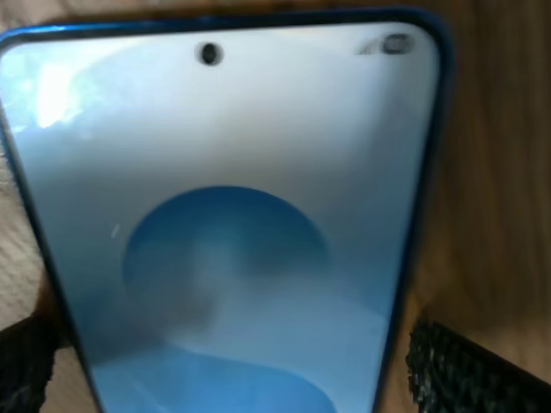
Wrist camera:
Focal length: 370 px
end effector tip to the phone seen at (219, 139) distance - 5.4 centimetres
